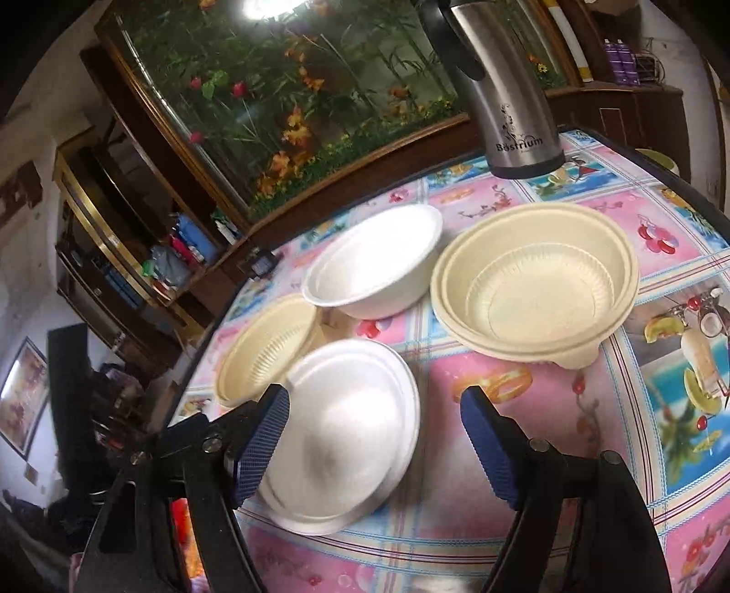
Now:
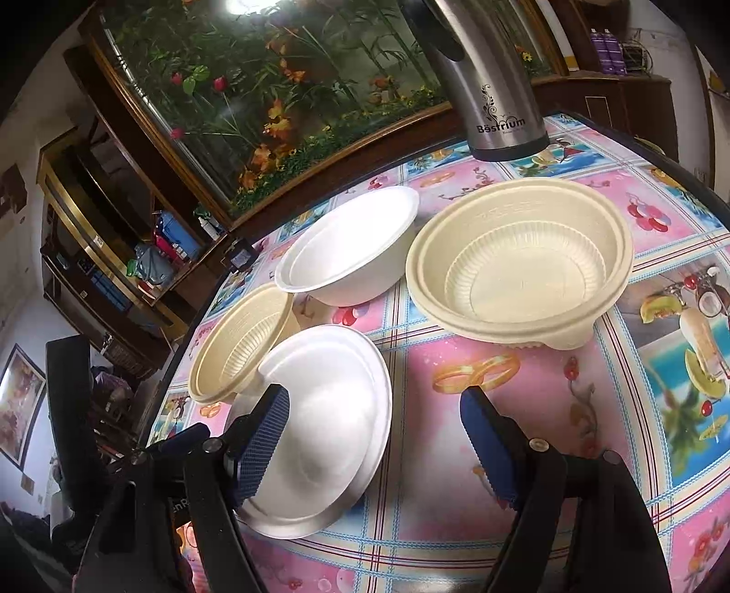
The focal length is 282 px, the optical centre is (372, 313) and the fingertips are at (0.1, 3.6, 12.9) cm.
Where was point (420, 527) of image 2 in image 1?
[438, 527]
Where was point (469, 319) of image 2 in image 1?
[487, 337]
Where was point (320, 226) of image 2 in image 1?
[344, 241]
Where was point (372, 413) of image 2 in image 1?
[399, 422]
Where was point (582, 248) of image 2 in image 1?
[594, 271]
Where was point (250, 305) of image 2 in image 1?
[276, 315]
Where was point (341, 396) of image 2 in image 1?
[366, 405]
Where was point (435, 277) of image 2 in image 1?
[456, 295]
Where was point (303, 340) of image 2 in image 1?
[330, 352]
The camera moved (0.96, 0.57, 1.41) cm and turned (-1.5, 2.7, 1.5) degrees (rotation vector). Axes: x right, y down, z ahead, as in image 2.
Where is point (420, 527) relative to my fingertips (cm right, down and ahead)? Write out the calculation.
In image 1: (438, 527)
Lens distortion: too large to triangulate
Depth ≈ 11.2 cm
Right of the camera ≈ 2.5 cm
Down from the camera ≈ 11.0 cm
From the fingertips = (right, down, depth) − fingertips = (2.5, 11.0, 11.2) − (0.1, 3.6, 12.9) = (2.4, 7.4, -1.7) cm
Would the fingertips close on that exact spot? no
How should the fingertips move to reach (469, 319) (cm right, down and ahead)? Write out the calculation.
In image 1: (487, 337)
Lens distortion: small
Corrected for the turn = (487, 337) rotated by (1.5, -2.7, -1.5) degrees = (472, 326)
Shift in y = 326 − 319 = 7 px, too small to triangulate
Depth ≈ 12.7 cm
Right of the camera ≈ 4.6 cm
Down from the camera ≈ 0.3 cm
From the fingertips = (right, down, depth) − fingertips = (4.6, 0.3, 12.7) − (0.1, 3.6, 12.9) = (4.5, -3.3, -0.2) cm
Would the fingertips close on that exact spot? no
